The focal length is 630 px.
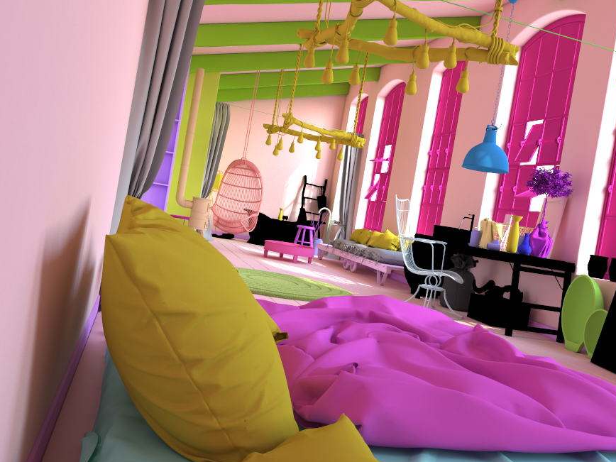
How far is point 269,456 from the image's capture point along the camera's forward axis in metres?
1.42

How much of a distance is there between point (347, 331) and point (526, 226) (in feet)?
18.4

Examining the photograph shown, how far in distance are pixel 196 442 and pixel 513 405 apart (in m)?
1.06

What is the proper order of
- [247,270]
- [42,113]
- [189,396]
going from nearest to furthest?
[42,113]
[189,396]
[247,270]

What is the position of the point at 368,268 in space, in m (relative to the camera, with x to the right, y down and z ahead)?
(1.15, 0.71, 11.92)

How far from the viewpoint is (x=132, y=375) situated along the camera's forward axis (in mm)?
1536

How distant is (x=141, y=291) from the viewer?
1390 mm

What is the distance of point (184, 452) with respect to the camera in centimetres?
158

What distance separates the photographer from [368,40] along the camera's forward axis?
885 cm

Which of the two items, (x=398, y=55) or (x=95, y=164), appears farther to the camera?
(x=398, y=55)

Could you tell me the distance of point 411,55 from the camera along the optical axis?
544cm

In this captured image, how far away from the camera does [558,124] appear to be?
7.39 metres

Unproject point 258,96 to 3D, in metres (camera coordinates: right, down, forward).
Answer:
(-1.14, -3.10, 14.51)

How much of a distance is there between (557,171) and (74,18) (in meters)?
5.93

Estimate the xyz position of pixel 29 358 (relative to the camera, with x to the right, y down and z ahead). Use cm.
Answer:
(-61, 28, 138)

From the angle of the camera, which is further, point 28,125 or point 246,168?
point 246,168

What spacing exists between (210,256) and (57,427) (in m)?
1.00

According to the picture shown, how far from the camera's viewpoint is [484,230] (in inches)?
288

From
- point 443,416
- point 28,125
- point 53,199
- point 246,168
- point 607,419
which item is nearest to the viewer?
point 28,125

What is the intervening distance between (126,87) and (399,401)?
242cm

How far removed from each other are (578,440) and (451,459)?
17.7 inches

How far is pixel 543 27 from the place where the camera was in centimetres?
794

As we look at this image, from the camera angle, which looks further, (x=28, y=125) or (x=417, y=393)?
(x=417, y=393)
